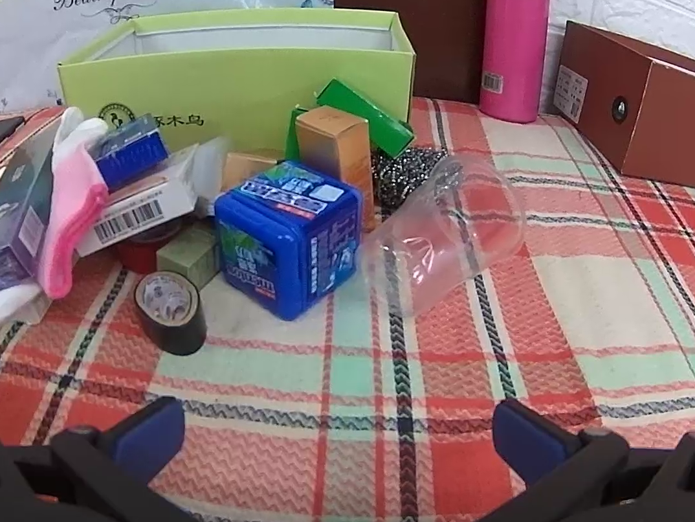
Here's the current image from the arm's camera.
If someone accidentally deleted half the image and the part of the brown box at pixel (667, 117) survived, which half went, left or right?
Answer: Left.
With pixel x increasing to the right, is the image centre's x minus the brown box at pixel (667, 117)'s x-coordinate positive or negative?
Answer: Negative.
